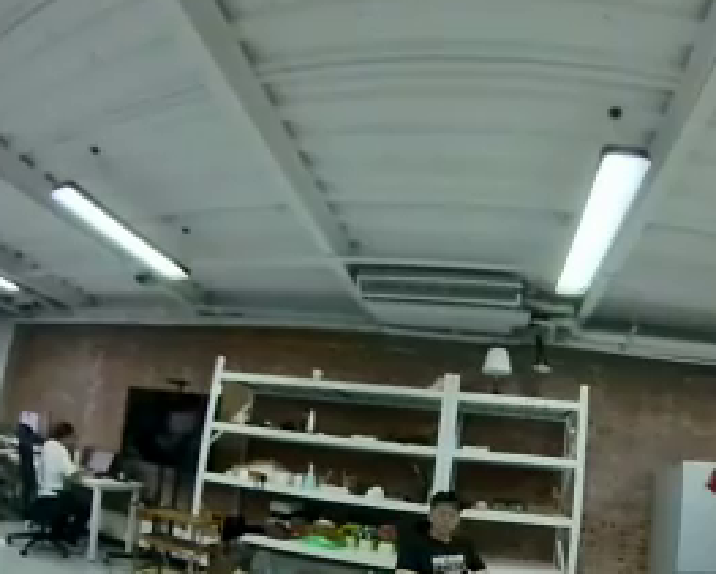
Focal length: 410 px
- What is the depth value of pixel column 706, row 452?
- It's 253.3 cm away.
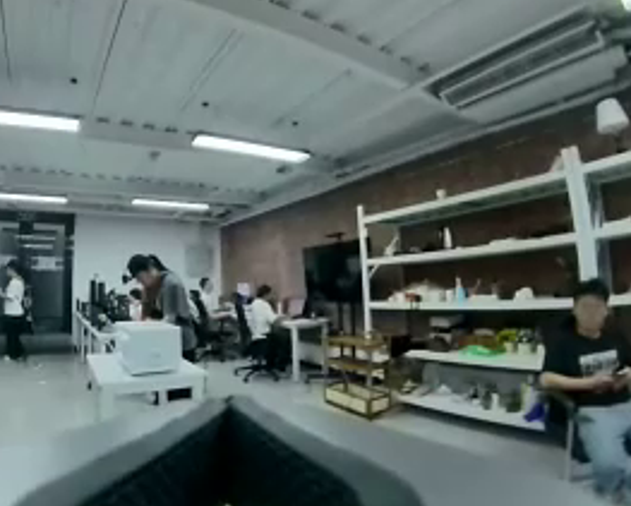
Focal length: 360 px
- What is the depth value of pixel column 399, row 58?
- It's 257.4 cm away.
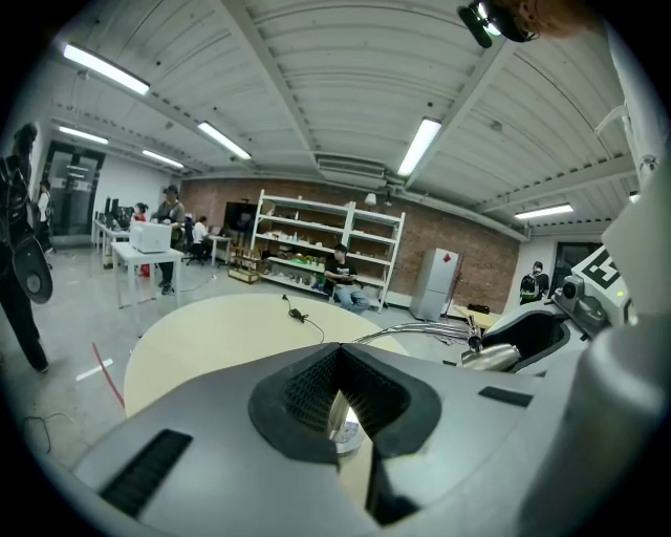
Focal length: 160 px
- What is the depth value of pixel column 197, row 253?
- It's 313.5 cm away.
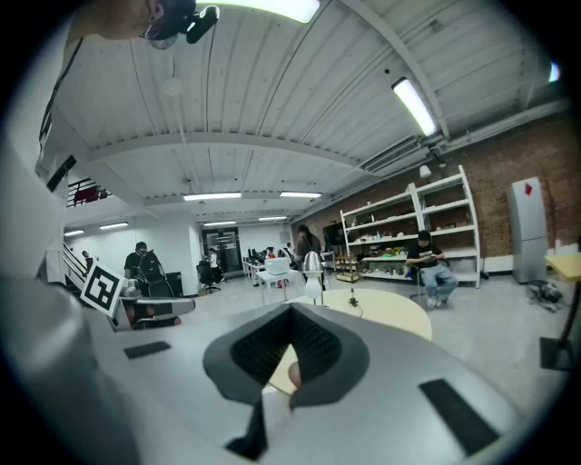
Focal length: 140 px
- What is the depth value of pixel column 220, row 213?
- It's 478.2 cm away.
